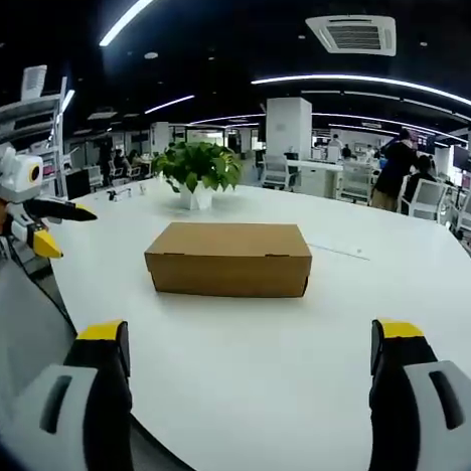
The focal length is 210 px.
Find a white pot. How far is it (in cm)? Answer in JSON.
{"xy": [198, 199], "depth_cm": 87.4}
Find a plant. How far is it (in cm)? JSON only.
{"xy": [186, 163], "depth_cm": 76.5}
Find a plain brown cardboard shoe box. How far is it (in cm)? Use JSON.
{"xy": [195, 259], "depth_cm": 35.3}
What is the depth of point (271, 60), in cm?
290.1
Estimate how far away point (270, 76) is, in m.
3.57
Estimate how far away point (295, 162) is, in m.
3.39
